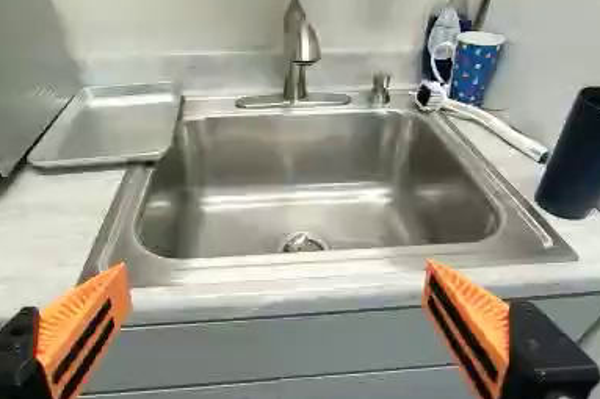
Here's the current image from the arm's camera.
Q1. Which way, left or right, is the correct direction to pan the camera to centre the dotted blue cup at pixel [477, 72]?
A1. right

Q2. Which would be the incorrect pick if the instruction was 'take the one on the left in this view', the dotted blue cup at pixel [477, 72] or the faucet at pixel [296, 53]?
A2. the dotted blue cup

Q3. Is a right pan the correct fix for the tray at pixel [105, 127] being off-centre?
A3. no

